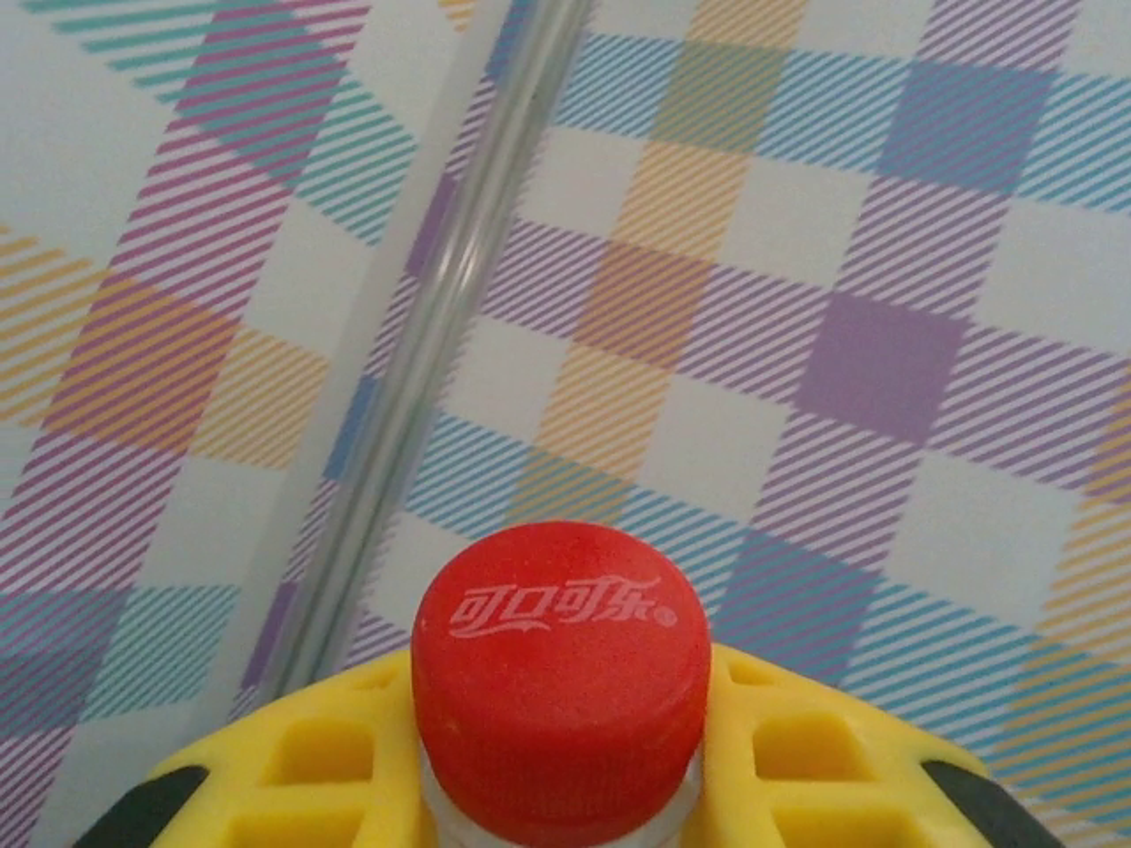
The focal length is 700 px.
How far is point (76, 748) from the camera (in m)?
0.42
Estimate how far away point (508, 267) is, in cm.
58.0
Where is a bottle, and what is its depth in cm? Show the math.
Position in the image: (559, 652)
Endpoints: (412, 684), (707, 684)
Apparent span = 707 - 412 = 295 px
True span ≈ 2.8 cm
Depth = focal length · true span / apparent span = 700 · 2.8 / 295 = 6.6 cm
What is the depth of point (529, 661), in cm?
6.2
